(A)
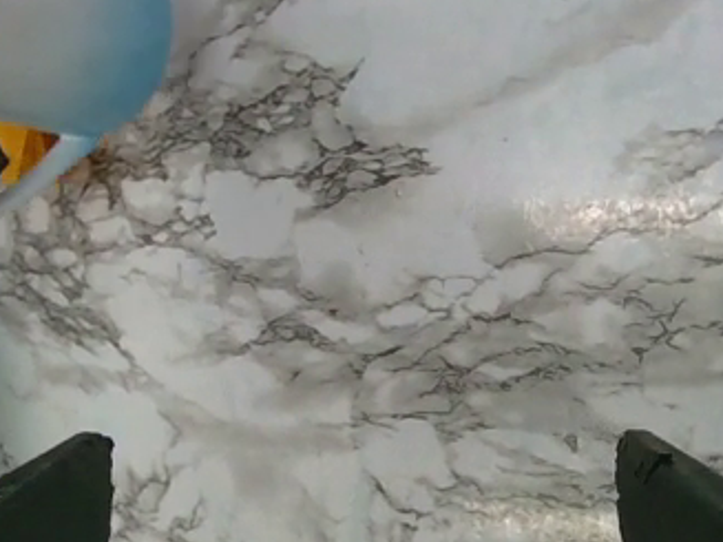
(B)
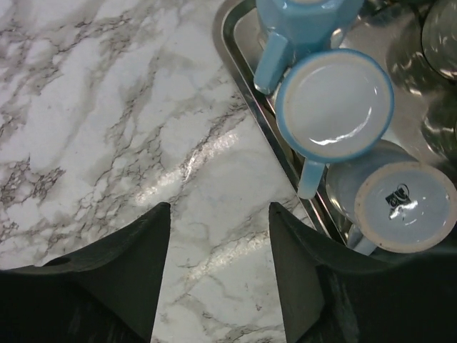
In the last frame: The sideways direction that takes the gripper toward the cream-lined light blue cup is right.
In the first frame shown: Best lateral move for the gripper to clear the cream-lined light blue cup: right.
